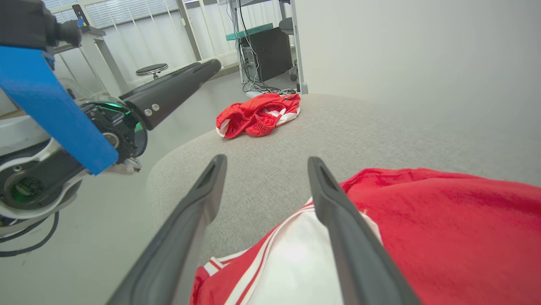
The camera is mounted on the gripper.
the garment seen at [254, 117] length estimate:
186 mm
